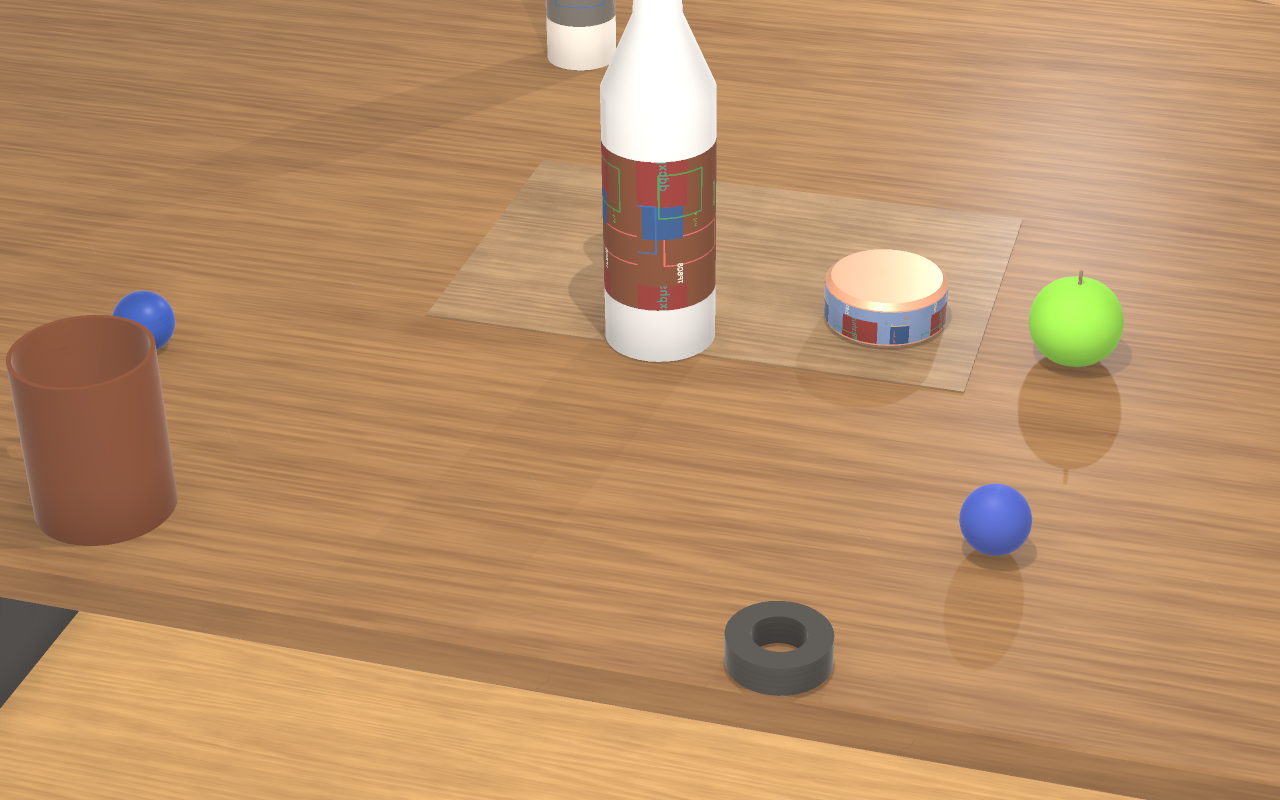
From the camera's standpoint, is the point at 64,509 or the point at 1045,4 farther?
the point at 1045,4

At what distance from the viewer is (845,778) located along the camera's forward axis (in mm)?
2366

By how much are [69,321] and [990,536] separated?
56.9 cm

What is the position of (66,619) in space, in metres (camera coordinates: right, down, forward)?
(-0.653, 0.250, 2.597)

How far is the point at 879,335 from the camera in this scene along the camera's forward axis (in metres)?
1.552

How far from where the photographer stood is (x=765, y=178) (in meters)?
1.785

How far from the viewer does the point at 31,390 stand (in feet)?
4.350

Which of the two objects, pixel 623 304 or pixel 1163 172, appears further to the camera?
pixel 1163 172

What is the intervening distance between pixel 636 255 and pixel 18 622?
123.8cm

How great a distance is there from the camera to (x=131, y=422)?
4.420 ft

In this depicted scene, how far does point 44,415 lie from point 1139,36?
1092 millimetres

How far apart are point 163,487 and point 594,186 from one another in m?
0.510

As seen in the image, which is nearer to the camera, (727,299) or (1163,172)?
(727,299)

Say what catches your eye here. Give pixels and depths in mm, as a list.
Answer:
- can [886, 298]: 1548 mm

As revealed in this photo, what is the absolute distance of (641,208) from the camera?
4.886 feet

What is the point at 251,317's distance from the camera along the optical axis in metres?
1.610

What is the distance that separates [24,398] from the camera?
133.4cm

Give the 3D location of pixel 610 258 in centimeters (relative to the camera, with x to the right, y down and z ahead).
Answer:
(-2.0, -9.5, 152.9)
